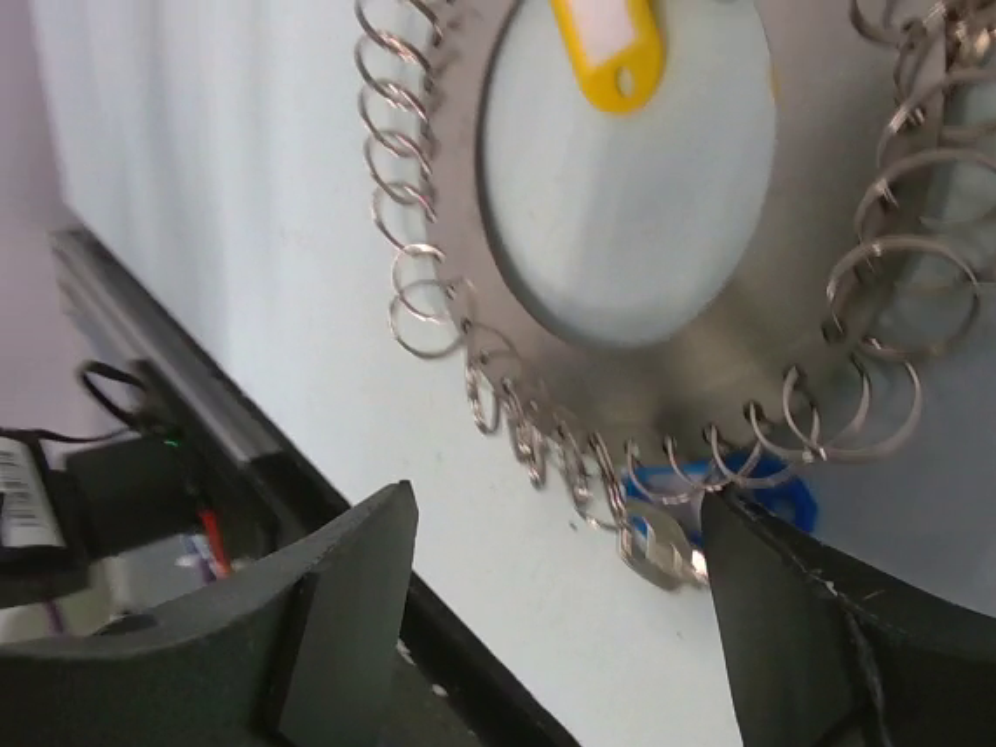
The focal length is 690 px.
how much further does the gripper need to advance to be level with the black rail located at (264, 507)
In millimetres, please. No need to be exact. Return JSON. Answer: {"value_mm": 103}
The black rail located at (264, 507), left of the hand or right of it? Return JSON. Answer: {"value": "left"}
Verify: TCP axis passes within 34 millimeters of the yellow-headed key located at (611, 42). Return JSON. Answer: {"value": false}
At what distance from the camera does the yellow-headed key located at (611, 42) appear, in millimetres? No need to be exact. Return JSON. Answer: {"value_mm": 144}
